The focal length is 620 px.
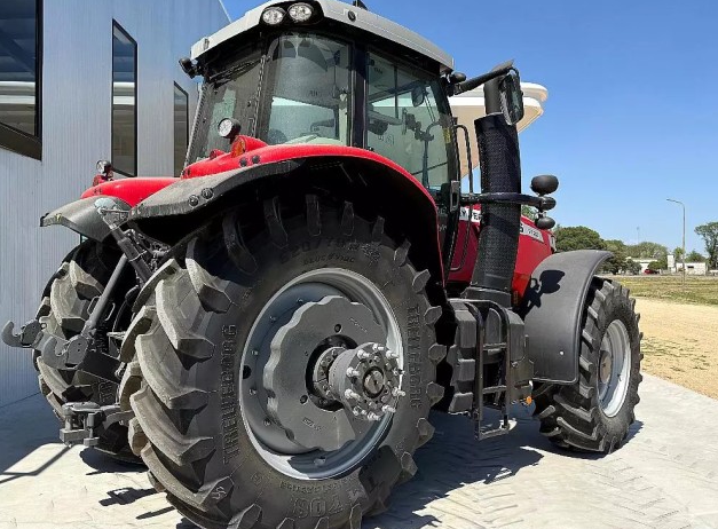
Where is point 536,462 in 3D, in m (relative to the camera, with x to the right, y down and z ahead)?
(1.20, 1.34, 4.22)

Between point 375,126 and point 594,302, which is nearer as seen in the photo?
point 375,126

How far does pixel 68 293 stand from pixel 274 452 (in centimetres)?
191

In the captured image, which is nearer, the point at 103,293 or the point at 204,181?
the point at 204,181

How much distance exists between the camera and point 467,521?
3.16 m

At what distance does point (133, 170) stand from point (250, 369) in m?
7.87

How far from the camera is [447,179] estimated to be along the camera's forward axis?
4015mm

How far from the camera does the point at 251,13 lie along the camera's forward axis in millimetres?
3326

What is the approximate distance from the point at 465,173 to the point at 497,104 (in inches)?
19.1

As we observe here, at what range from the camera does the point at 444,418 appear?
524 cm

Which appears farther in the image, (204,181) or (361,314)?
(361,314)

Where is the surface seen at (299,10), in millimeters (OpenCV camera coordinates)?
(-307, -1307, 3157)

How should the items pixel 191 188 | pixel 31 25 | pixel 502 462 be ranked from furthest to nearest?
pixel 31 25, pixel 502 462, pixel 191 188

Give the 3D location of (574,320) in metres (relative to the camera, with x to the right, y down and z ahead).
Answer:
(1.41, 0.36, 4.08)

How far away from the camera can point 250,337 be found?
106 inches

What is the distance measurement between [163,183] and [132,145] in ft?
20.8

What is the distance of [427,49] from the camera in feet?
12.4

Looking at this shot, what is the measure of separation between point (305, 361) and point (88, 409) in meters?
1.19

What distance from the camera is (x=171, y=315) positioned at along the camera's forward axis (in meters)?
2.43

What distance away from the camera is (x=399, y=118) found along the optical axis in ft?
12.2

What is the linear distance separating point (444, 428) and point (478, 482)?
116 cm

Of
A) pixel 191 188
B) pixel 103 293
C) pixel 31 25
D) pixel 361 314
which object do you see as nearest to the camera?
pixel 191 188

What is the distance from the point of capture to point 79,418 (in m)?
3.29
